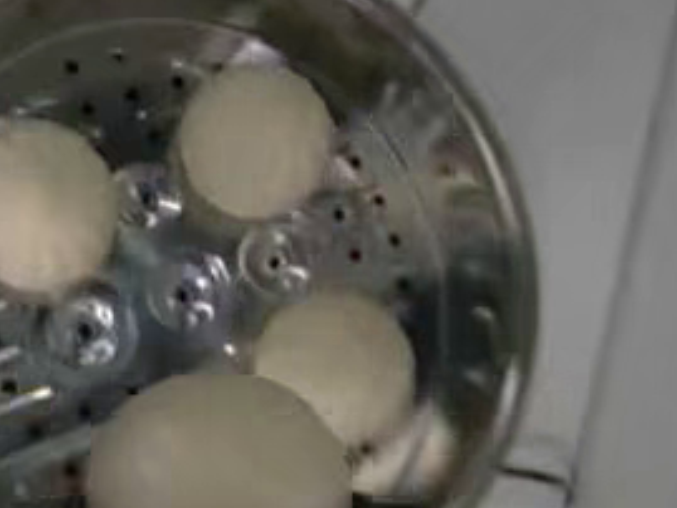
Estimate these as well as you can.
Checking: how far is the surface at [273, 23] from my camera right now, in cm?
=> Approx. 42.1cm.
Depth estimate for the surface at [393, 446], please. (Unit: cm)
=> Approx. 39.2cm.
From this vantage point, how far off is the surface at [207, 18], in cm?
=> Approx. 41.7cm.
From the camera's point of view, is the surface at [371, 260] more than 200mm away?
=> Yes.
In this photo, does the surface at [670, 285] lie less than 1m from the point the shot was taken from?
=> Yes.
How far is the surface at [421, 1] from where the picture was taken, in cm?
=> Approx. 66.4cm.
